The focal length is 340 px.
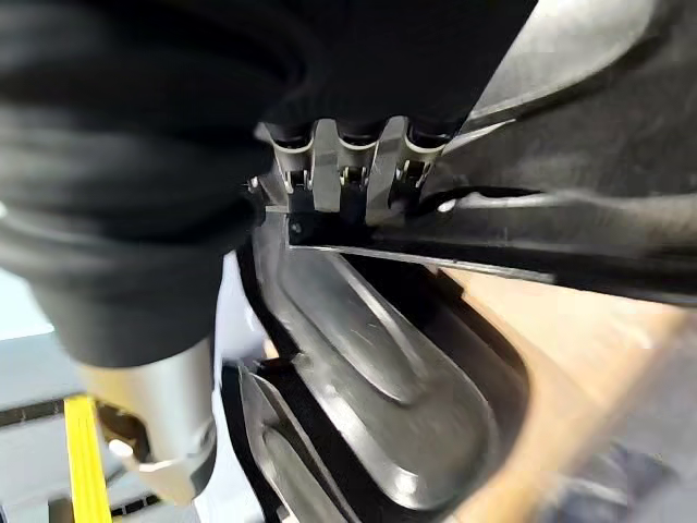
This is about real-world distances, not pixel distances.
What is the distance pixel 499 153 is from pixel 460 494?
0.170 m

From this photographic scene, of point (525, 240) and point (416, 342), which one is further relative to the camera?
point (416, 342)

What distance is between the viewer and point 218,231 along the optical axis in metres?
0.061

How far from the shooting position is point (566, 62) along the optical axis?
0.413 ft

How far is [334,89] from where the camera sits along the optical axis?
0.069 m

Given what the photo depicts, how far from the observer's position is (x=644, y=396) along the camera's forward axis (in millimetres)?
144

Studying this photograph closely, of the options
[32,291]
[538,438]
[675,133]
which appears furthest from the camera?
[538,438]

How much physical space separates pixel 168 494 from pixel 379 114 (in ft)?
0.347

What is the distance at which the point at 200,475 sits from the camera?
86mm

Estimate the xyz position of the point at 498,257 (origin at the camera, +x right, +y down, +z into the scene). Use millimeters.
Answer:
(64, -8, 132)

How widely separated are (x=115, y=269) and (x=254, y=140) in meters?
0.031

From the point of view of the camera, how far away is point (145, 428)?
2.88 inches

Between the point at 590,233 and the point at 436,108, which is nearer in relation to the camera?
the point at 436,108

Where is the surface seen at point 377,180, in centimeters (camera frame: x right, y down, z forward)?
(2.3, -5.0, 17.4)

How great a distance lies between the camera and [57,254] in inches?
2.01

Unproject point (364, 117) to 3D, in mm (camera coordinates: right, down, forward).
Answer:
(8, -38, 81)

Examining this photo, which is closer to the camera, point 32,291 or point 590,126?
point 32,291

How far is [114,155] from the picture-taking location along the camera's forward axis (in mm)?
45

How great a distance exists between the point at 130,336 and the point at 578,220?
0.481 ft

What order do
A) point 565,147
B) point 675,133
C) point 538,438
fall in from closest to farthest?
1. point 675,133
2. point 565,147
3. point 538,438

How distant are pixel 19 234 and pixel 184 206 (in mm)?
23

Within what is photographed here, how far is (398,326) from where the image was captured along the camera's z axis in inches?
7.68
